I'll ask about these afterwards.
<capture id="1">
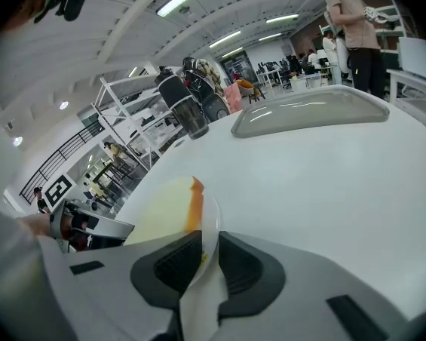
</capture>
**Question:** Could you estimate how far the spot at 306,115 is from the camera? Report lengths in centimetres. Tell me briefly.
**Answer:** Roughly 19.2 centimeters.

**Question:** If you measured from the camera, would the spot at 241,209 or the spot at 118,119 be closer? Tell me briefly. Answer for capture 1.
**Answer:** It looks like the spot at 241,209 is nearer.

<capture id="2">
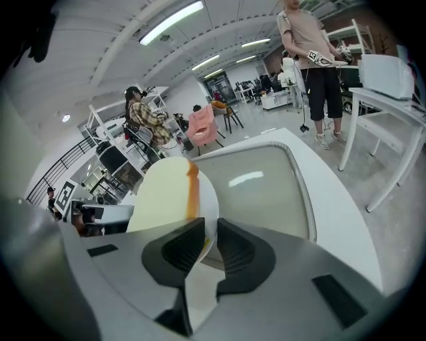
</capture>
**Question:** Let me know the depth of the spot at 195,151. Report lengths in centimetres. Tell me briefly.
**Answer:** Looks like 251.2 centimeters.

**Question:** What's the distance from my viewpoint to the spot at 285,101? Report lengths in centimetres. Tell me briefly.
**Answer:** Roughly 230.8 centimeters from the viewpoint.

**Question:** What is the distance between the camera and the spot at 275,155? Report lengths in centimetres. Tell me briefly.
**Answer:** 20.1 centimeters from the camera.

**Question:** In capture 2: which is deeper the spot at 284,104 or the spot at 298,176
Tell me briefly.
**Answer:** The spot at 284,104 is the farther one.

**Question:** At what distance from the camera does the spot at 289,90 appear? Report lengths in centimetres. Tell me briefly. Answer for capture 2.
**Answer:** About 209.7 centimeters.

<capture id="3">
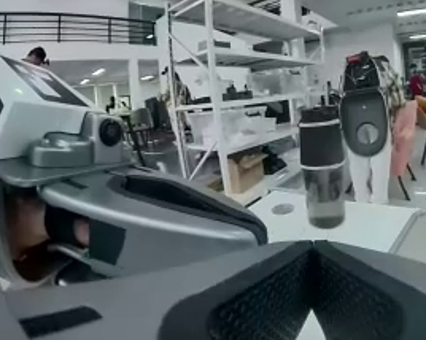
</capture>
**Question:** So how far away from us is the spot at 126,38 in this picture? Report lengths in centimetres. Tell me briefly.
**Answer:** Roughly 755.9 centimeters.

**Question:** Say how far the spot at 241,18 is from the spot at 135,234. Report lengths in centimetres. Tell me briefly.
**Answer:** About 255.6 centimeters apart.

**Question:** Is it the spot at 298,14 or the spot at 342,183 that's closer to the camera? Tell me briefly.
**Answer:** It looks like the spot at 342,183 is nearer.

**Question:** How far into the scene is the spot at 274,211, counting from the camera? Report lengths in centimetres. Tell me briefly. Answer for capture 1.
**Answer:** Looks like 10.6 centimeters.

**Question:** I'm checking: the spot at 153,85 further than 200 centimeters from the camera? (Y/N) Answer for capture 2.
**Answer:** Y

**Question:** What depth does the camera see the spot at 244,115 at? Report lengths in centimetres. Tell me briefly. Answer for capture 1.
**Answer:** Approximately 34.3 centimeters.

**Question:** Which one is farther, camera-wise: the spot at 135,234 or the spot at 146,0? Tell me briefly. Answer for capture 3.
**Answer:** The farther one is the spot at 146,0.

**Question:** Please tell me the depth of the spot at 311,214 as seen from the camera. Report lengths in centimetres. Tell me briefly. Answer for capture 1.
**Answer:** Approximately 8.2 centimeters.

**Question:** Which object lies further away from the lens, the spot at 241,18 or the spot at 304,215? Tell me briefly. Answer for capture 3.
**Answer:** Farther: the spot at 241,18

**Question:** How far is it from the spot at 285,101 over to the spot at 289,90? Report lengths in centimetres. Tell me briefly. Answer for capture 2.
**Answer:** 34.1 centimeters

